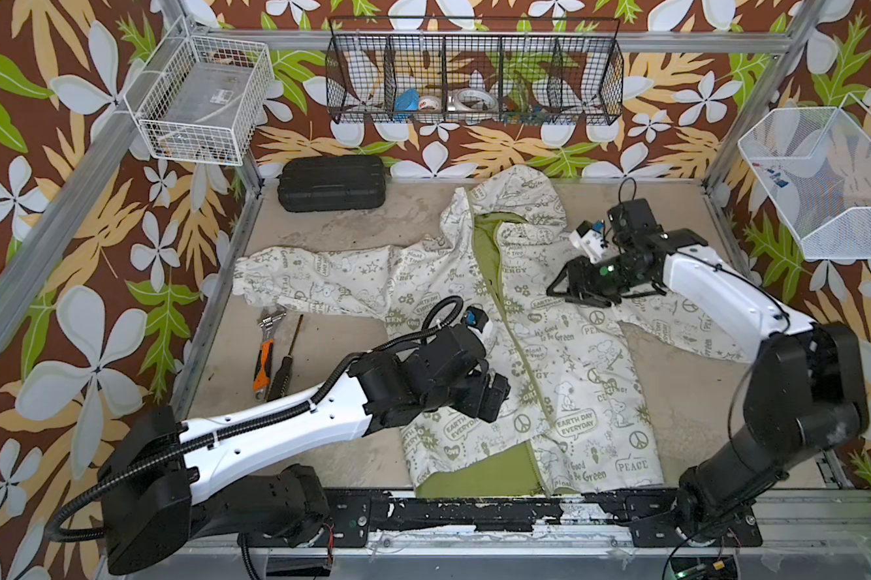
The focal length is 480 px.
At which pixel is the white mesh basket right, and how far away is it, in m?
(846, 188), 0.830 m
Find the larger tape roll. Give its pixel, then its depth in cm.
(473, 100), 100.2 cm
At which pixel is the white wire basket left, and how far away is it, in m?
(205, 100), 0.873 m
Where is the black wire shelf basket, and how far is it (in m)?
(405, 69), 0.977 m
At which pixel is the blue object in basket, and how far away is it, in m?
(410, 100), 0.944 m
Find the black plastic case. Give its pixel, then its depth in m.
(306, 183), 1.161 m
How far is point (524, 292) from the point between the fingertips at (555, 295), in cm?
15.6
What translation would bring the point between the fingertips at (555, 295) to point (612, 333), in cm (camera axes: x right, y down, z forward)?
12.8, 8.6, 7.7
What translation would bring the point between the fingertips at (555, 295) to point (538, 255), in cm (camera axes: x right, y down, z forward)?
0.3, -6.2, 19.9
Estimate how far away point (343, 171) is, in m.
1.19
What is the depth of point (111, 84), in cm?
75.5
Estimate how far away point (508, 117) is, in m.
0.96
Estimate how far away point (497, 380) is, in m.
0.69
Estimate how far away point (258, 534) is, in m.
0.74
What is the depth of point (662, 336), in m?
0.95
